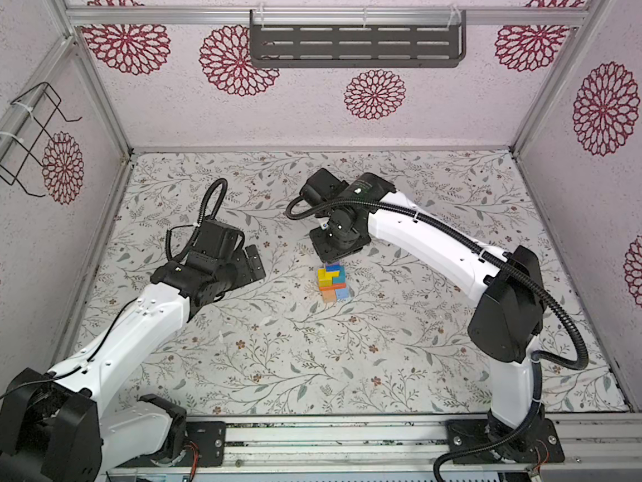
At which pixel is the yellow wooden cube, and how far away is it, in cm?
(322, 272), 89.7 cm
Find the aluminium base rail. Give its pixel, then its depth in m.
(627, 441), 0.773 m
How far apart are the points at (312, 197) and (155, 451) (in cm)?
45.2
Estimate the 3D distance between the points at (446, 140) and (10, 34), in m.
1.120
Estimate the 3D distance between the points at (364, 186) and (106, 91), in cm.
83.3
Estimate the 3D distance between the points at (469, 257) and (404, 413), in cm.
44.2
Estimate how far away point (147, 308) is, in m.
0.537
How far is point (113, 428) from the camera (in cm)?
52.2
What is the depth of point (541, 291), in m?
0.526
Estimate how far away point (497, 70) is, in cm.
108.5
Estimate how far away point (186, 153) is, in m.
1.234
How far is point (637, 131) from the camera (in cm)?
85.2
